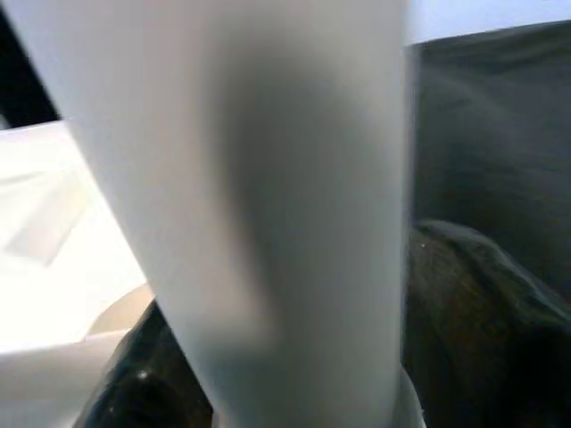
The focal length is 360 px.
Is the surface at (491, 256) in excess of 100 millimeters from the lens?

nope

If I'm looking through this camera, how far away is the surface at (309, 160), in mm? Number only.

48

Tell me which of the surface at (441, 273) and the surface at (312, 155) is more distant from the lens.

surface at (441, 273)

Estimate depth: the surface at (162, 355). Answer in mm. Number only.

60

